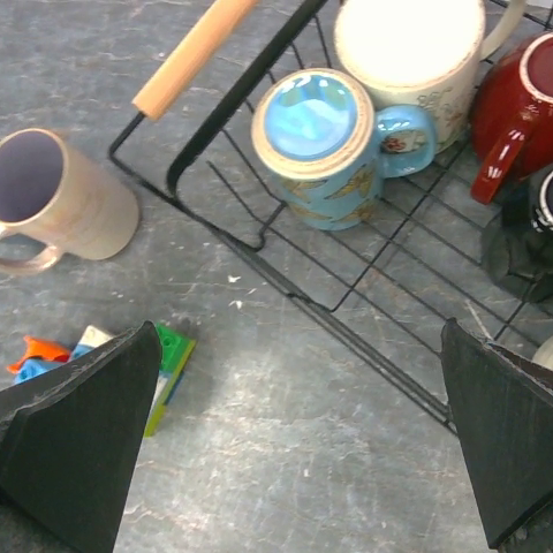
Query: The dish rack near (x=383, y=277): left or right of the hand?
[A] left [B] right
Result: B
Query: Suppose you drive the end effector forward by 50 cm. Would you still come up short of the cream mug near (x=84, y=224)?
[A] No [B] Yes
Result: A
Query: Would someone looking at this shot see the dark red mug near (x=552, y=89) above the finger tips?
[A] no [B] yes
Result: B
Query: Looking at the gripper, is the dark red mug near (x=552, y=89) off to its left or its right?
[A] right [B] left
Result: A
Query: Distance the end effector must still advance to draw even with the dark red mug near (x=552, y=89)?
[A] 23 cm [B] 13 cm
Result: A
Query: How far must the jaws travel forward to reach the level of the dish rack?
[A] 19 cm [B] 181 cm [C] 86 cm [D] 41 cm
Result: A
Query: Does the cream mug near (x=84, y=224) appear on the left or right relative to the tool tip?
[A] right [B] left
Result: B
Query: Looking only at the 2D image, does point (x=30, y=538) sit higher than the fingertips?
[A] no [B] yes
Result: A
